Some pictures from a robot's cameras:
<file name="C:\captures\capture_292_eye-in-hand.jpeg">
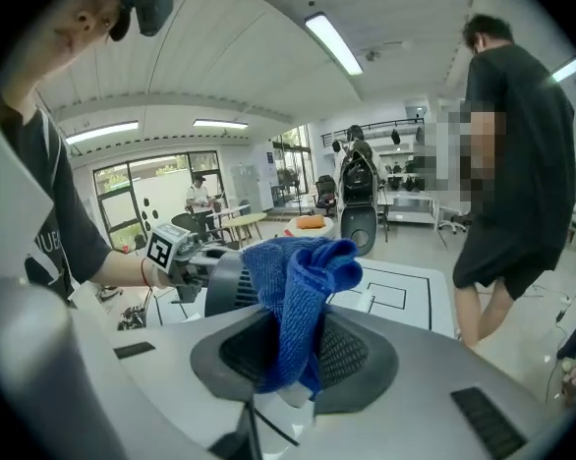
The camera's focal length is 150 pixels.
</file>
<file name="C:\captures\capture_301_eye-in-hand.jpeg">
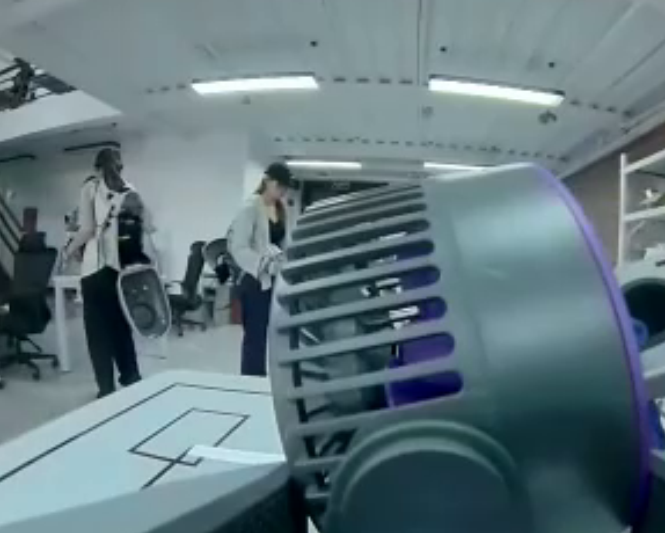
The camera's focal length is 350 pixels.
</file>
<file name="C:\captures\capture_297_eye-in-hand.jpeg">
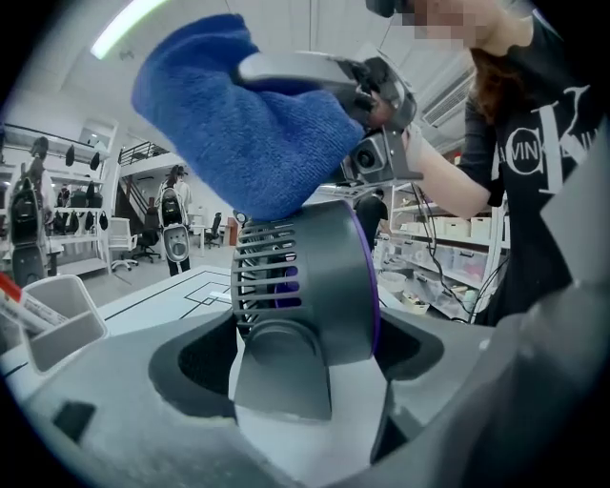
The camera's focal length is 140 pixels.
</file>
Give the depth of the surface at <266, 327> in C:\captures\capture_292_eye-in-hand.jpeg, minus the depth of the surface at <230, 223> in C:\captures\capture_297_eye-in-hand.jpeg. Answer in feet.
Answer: -15.5 ft
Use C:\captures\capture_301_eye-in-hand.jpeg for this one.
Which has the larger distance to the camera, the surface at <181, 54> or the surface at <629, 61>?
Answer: the surface at <181, 54>
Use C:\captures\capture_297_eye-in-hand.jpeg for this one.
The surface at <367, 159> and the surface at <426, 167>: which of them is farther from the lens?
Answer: the surface at <426, 167>
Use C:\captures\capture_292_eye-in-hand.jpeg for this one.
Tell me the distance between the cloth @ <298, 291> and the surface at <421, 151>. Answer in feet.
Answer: approx. 10.3 ft
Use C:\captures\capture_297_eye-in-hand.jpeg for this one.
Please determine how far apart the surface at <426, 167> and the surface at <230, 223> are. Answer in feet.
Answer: approx. 18.0 ft
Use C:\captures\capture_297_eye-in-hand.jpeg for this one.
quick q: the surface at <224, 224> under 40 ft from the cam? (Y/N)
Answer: Y
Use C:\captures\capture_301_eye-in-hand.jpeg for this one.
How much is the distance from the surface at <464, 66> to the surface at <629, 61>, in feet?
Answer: approx. 5.1 ft
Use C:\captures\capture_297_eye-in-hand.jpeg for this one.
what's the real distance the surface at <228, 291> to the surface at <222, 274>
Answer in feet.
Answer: approx. 0.3 ft
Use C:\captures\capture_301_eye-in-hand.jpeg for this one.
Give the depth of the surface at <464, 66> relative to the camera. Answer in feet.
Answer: approx. 9.8 ft
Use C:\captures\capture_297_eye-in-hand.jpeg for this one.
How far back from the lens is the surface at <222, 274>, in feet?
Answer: approx. 1.3 ft
